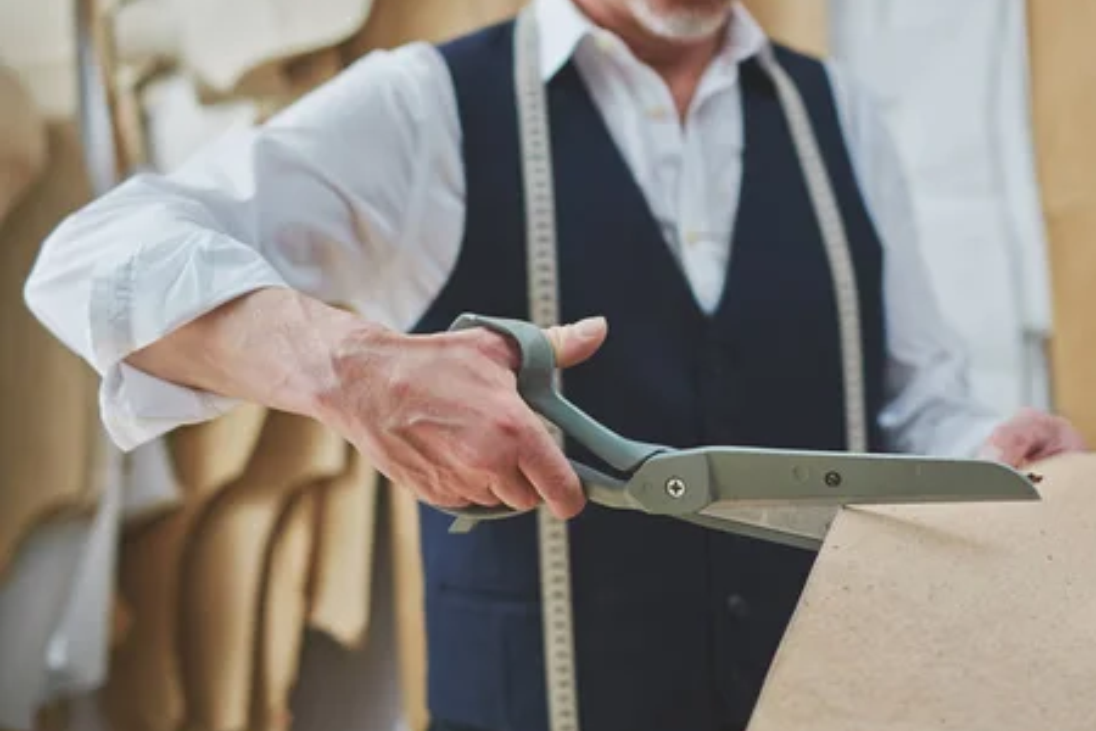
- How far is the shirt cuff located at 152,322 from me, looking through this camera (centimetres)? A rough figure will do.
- 126 cm
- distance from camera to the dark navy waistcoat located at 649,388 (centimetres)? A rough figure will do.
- 151 cm
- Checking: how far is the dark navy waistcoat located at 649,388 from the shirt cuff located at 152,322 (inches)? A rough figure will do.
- 15 in
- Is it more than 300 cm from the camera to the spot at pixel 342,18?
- no
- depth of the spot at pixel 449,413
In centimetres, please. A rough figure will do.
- 118 cm
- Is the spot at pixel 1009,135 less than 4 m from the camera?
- yes
